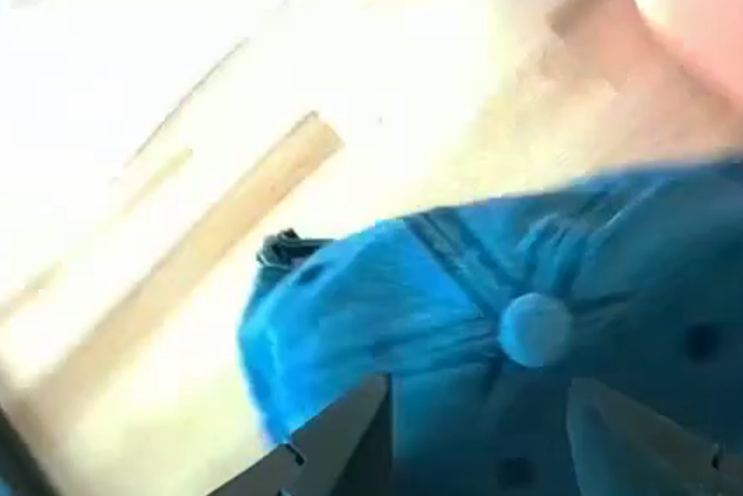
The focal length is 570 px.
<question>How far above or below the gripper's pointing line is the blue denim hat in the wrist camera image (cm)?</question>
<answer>0.9 up</answer>
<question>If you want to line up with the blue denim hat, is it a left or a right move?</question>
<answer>right</answer>
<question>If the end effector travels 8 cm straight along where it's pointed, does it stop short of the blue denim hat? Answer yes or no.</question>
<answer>No</answer>
